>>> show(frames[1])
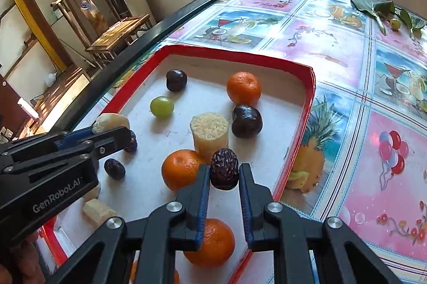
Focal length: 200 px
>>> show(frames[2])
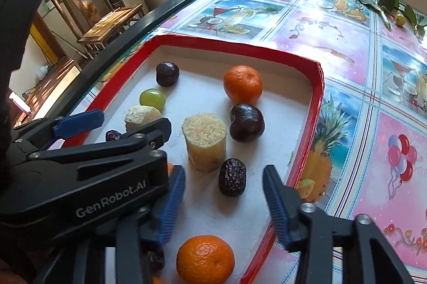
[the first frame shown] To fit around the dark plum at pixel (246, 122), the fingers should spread 25 millimetres.
